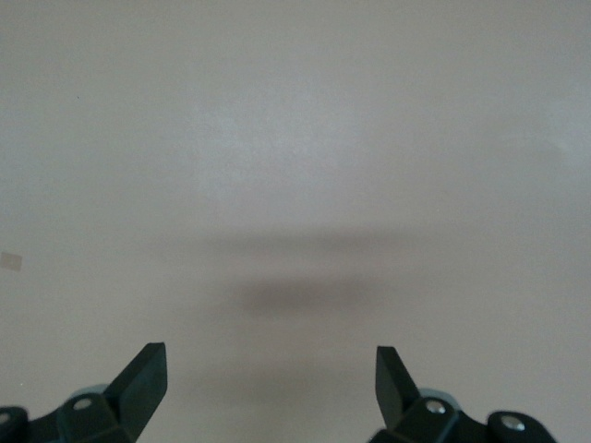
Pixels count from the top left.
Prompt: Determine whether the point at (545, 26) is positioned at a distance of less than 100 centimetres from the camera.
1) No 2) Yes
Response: 2) Yes

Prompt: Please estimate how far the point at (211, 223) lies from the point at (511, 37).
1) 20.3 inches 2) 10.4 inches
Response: 1) 20.3 inches

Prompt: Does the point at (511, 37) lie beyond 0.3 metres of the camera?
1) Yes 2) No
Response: 1) Yes

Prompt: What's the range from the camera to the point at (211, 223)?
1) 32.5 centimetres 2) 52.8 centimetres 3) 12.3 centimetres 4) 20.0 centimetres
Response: 2) 52.8 centimetres

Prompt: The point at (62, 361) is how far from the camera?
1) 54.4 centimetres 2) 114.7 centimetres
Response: 1) 54.4 centimetres

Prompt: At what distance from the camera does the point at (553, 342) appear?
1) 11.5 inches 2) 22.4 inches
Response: 2) 22.4 inches

